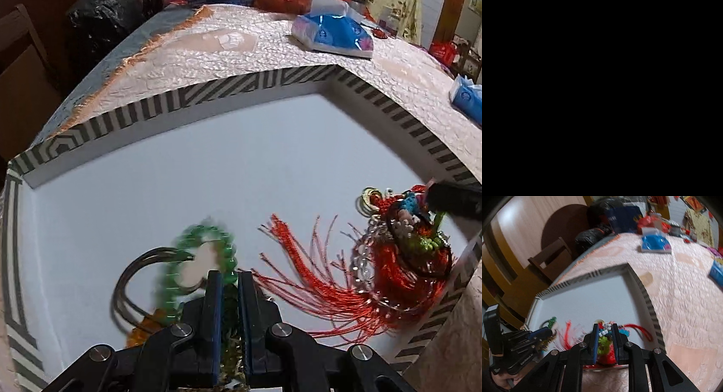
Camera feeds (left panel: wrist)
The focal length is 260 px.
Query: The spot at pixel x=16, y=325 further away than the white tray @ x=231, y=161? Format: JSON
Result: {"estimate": false}
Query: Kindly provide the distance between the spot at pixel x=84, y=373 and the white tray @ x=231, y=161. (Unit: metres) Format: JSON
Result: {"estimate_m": 0.162}
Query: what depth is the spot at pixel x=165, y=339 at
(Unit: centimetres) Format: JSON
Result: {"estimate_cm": 6.9}
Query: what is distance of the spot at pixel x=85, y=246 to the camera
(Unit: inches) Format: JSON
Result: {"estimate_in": 5.4}
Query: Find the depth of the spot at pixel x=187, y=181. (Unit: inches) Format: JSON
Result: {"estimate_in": 6.9}
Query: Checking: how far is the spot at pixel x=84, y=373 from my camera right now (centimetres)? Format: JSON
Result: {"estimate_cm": 5.0}
